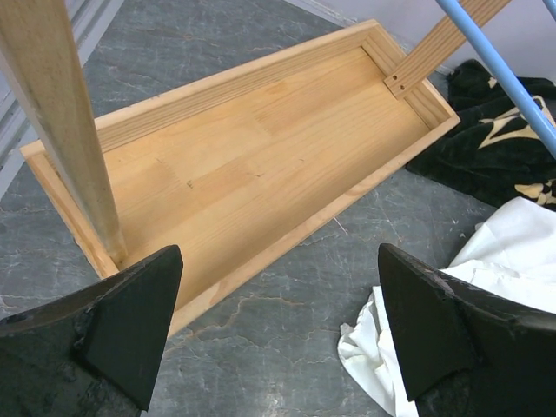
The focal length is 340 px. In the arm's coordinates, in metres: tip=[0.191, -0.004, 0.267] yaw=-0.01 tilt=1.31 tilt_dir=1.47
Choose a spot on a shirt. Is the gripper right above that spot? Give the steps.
Shirt: pixel (512, 252)
Spot straight below the gripper: (211, 309)
Error right in the picture ≈ 0.394 m
Error up in the picture ≈ 0.081 m
Picture right, in the arm's axes = (cos(yaw), sin(yaw)) = (cos(-0.01), sin(-0.01)) = (1.000, -0.010)
Picture up, in the arm's axes = (-sin(yaw), cos(yaw)) = (0.010, 1.000)
Move = error right × picture right + error up × picture up = 0.394 × (1.000, -0.010) + 0.081 × (0.010, 1.000) = (0.395, 0.077) m
Target = tip + move = (0.191, -0.004) + (0.395, 0.077) = (0.586, 0.073) m
Length of the move = √(0.395² + 0.077²) = 0.402 m
Lined up (within 0.02 m)? 0.402 ≥ 0.02, so no
